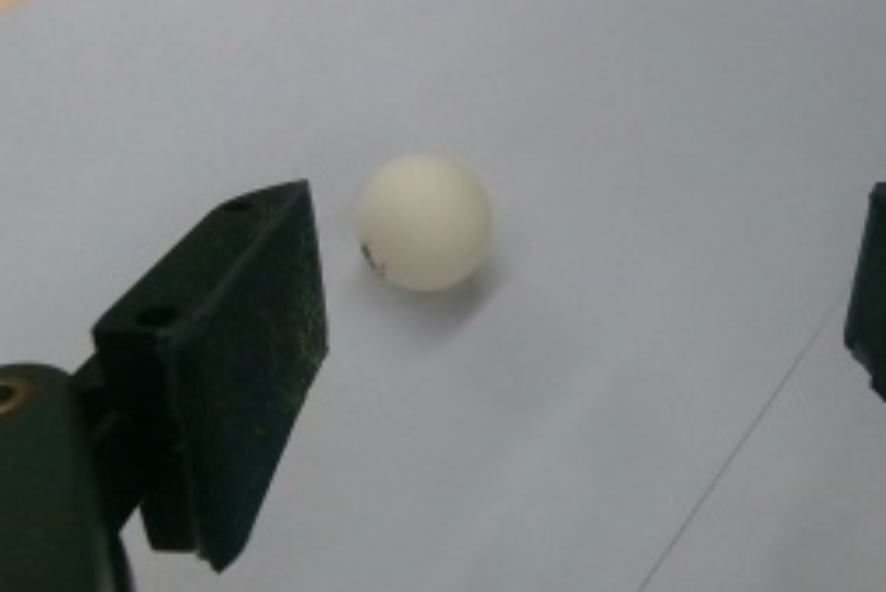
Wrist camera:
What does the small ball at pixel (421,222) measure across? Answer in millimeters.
37 millimeters
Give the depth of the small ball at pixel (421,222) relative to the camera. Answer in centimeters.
20.8 centimeters
